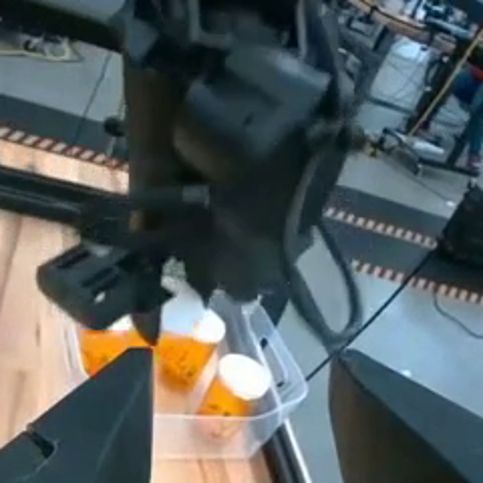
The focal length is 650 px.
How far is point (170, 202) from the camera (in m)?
0.36
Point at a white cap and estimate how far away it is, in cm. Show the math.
Location: (244, 377)
Opposite edges: (219, 364), (268, 389)
Size in pixels = sqrt((268 - 219)^2 + (389 - 364)^2) = 55 px
Actual size: about 4.5 cm
Depth = focal length * actual size / size in pixels = 650 * 4.5 / 55 = 53.2 cm
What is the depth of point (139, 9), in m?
0.33
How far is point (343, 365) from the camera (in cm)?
10.1
